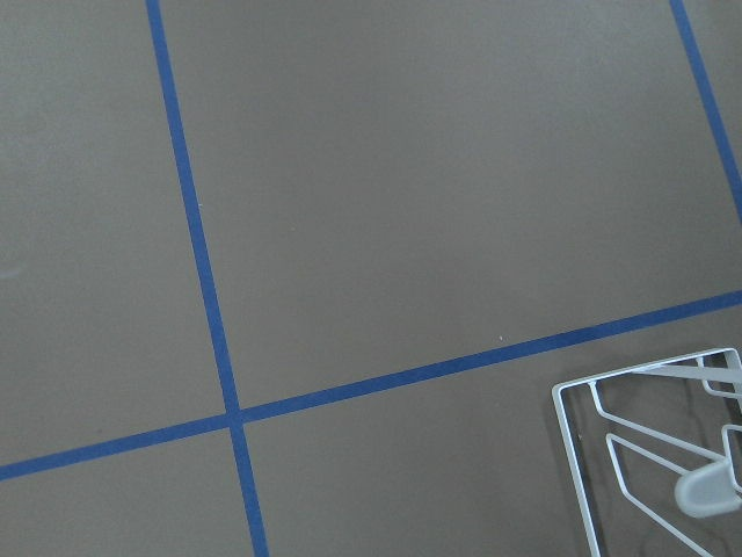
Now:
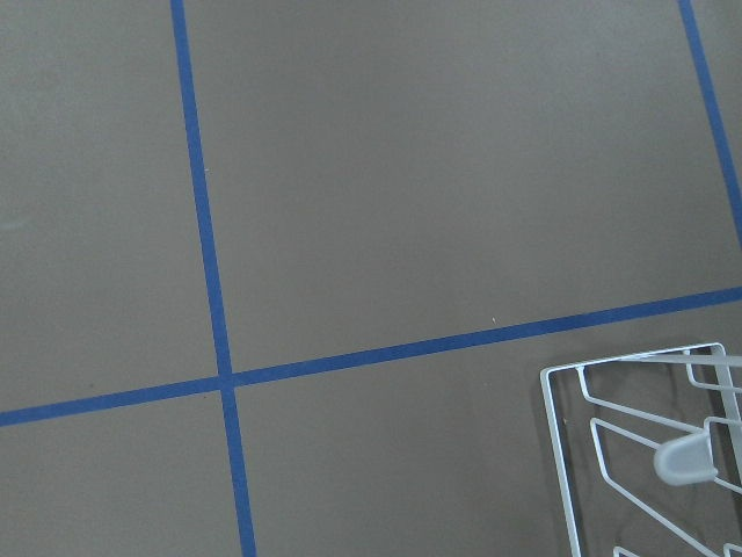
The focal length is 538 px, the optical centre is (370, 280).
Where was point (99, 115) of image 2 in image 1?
[87, 156]
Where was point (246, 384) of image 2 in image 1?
[255, 420]
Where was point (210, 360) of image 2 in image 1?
[216, 397]
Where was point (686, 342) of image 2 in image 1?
[699, 349]
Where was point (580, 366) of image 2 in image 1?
[592, 381]
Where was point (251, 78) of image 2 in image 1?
[238, 108]
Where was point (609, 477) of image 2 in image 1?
[629, 493]
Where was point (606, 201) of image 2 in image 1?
[608, 209]
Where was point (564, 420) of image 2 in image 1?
[579, 436]
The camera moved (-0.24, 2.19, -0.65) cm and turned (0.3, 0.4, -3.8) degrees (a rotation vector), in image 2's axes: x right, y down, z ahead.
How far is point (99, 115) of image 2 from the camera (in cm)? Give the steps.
In image 1: (87, 156)
Lens distortion: small
Without the rotation = (87, 156) rotated by (-0.3, -0.4, 3.8) degrees = (91, 140)
Disparity in y = 140 - 115 = 25 px
Pixels from centre = 140 - 280 = -140 px
Depth = (focal length * move down - pixels from centre * move ahead) / disparity = (538 * 2.19 - (-140) * (-0.65)) / 25 = (1178.22 - 91) / 25 = 1087.22 / 25 = 43.5 cm
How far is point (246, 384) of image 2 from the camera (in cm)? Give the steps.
In image 1: (255, 420)
Lens distortion: small
Without the rotation = (255, 420) rotated by (-0.3, -0.4, 3.8) degrees = (242, 415)
Disparity in y = 415 - 384 = 31 px
Pixels from centre = 415 - 280 = 135 px
Depth = (focal length * move down - pixels from centre * move ahead) / disparity = (538 * 2.19 - 135 * (-0.65)) / 31 = (1178.22 - (-87.75)) / 31 = 1265.97 / 31 = 40.8 cm
